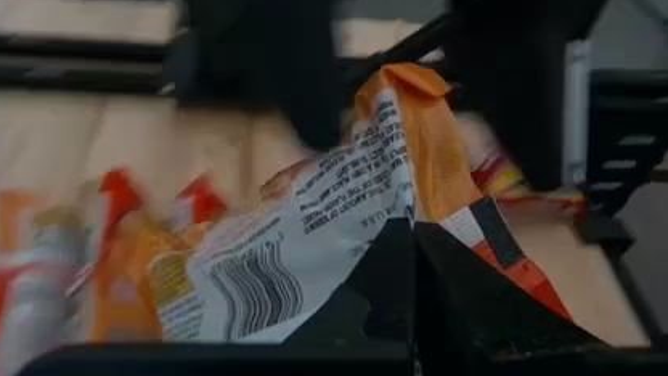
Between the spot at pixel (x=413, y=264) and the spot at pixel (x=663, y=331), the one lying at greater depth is the spot at pixel (x=663, y=331).
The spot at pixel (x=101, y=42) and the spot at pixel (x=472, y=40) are 51.2 centimetres apart.
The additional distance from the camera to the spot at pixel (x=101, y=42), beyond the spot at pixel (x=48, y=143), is 8.6 centimetres.
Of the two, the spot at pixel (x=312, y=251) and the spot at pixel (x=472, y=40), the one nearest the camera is the spot at pixel (x=312, y=251).
